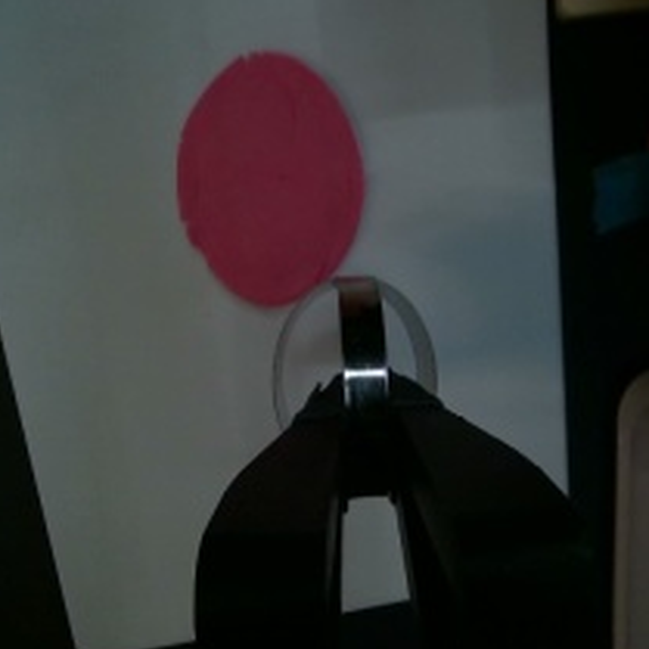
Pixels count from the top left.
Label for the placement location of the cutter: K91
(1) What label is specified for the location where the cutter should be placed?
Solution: K91
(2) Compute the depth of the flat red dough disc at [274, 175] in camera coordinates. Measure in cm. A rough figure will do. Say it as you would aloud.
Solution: Twenty-two centimetres
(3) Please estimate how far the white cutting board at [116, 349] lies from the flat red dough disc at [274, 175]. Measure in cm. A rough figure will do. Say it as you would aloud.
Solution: Ten centimetres
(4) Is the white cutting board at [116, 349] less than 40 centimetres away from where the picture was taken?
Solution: Yes
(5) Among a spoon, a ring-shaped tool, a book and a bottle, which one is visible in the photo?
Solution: Ring-shaped tool
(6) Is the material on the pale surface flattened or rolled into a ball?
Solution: Flattened
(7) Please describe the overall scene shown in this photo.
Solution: A black gripper holds a round cutter with a shiny metal strip above a pale, flat surface. A flat, reddish-pink oval of material lies on that surface next to the cutter. The scene is dimly lit, with dark areas around the edges of the surface.
